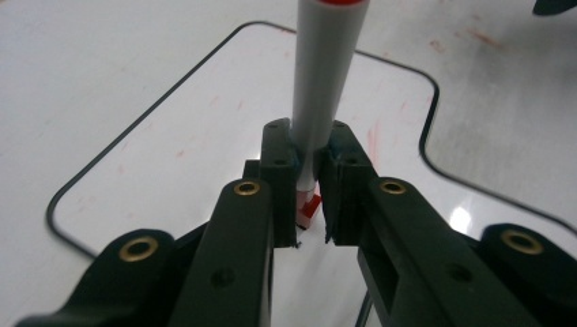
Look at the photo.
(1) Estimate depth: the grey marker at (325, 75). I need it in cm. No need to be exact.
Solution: 7
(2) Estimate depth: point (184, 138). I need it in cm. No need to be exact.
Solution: 17
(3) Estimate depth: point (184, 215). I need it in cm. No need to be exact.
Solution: 15
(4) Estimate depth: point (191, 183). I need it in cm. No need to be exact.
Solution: 16
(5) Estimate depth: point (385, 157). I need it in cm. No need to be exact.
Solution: 17
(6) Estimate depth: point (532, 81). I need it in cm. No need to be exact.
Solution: 22
